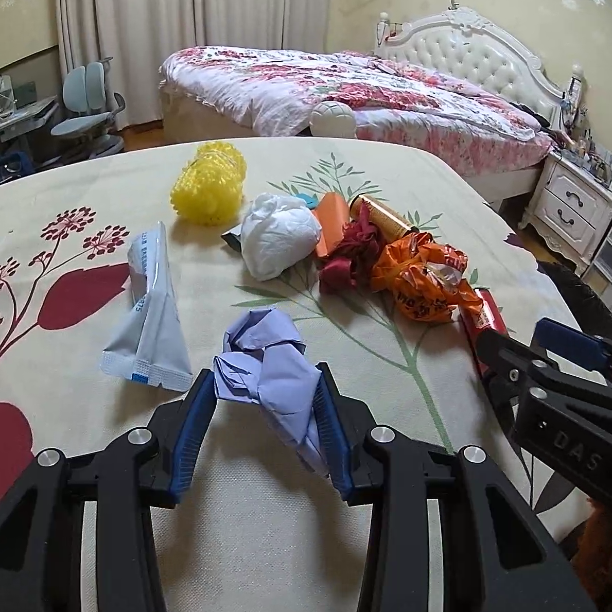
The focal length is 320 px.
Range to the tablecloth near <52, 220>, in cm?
25.6 centimeters

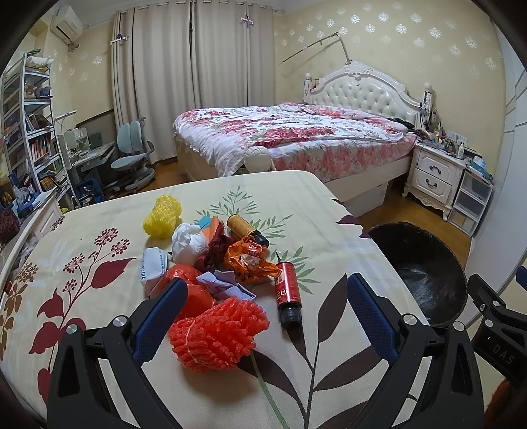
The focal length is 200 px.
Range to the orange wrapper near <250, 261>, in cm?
20.1 centimeters

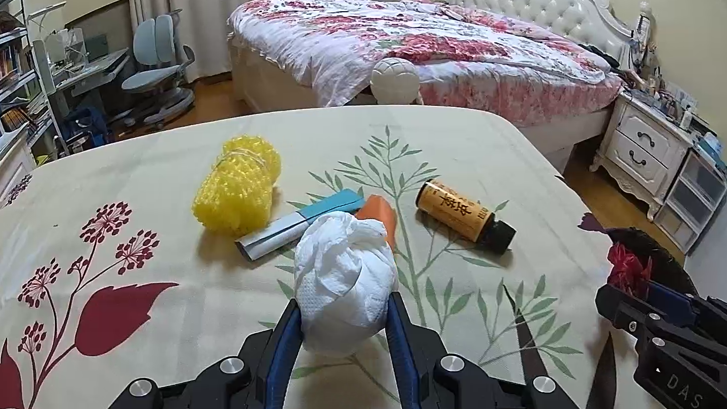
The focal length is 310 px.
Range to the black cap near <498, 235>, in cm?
18.3 centimeters

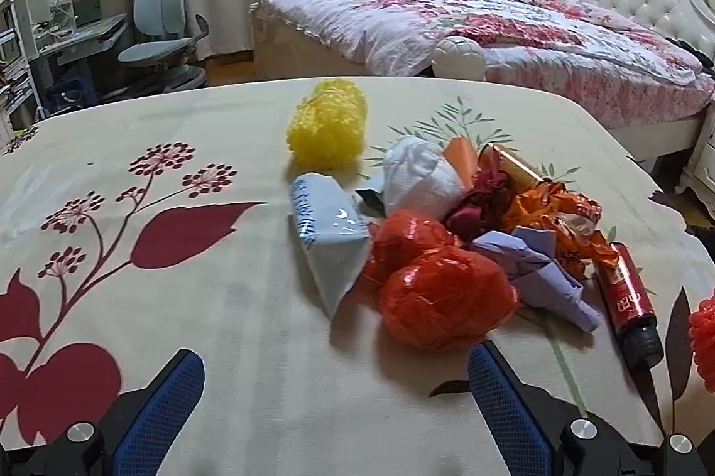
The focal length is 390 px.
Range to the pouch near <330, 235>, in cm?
17.8 centimeters

